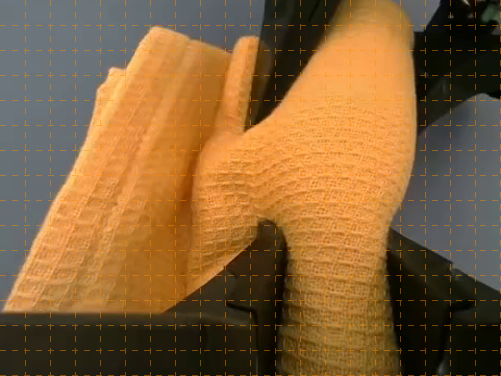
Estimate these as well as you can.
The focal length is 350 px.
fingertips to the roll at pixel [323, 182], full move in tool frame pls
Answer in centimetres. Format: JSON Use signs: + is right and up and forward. {"right_cm": -0.3, "up_cm": 2.7, "forward_cm": -1.6}
